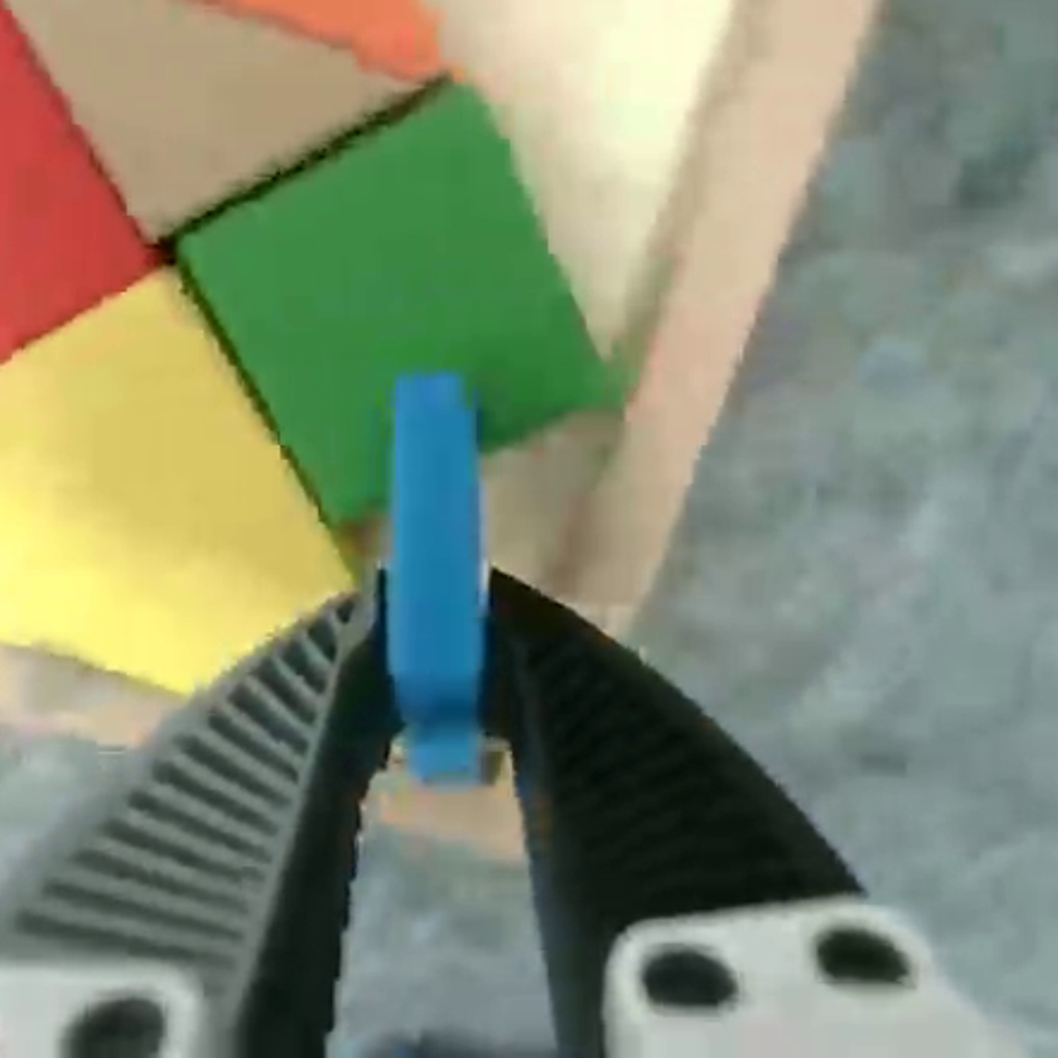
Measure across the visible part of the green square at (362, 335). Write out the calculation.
Real size ≈ 3.6 cm
Opposite edges: (253, 396), (542, 237)
Size in the image = sqrt((542 - 253)^2 + (396 - 237)^2) = 330 px
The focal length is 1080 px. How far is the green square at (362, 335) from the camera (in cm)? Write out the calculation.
Depth = focal length * real size / size in the image = 1080 * 3.6 / 330 = 11.8 cm
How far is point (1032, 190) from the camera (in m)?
0.12
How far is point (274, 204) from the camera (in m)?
0.11
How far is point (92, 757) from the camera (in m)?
0.15
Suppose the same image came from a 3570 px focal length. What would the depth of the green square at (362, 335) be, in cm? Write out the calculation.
Depth = focal length * real size / size in the image = 3570 * 3.6 / 330 = 38.9 cm
